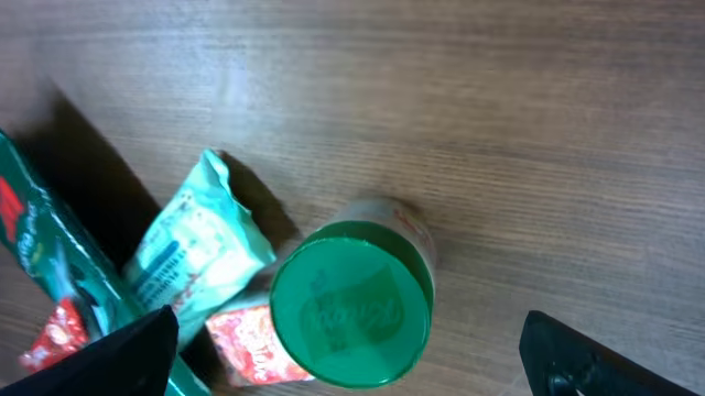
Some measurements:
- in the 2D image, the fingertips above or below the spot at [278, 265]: below
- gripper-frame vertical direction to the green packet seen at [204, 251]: down
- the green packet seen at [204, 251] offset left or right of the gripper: left: 9.0 cm
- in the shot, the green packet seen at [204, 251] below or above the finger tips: above
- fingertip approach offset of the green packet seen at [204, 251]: 11.3 cm
